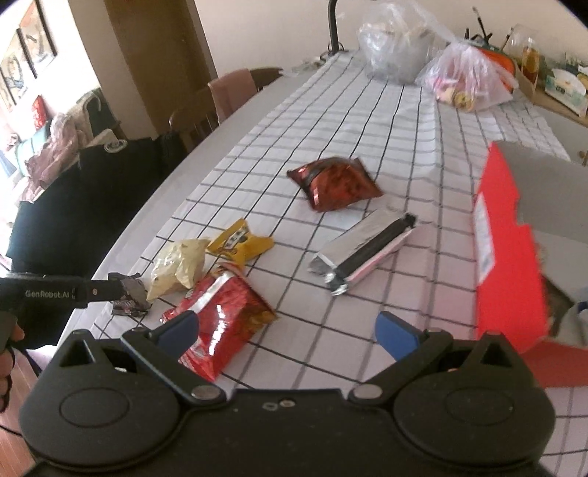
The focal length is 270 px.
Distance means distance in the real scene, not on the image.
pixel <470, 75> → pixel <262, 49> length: 35.2 inches
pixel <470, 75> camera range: 15.3 inches
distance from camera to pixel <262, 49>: 37.1 inches
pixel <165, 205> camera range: 16.0 inches
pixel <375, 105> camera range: 19.8 inches
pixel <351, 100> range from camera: 21.1 inches
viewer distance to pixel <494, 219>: 7.9 inches
